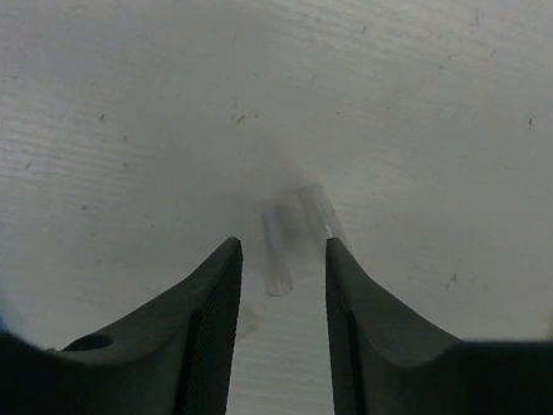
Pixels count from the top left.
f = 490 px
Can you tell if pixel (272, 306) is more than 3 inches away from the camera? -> Yep
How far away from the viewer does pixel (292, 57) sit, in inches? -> Around 6 inches
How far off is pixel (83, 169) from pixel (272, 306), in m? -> Around 0.08 meters
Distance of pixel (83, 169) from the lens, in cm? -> Around 16 centimeters
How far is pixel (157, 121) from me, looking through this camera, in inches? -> Around 6 inches
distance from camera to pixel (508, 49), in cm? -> Around 16 centimeters
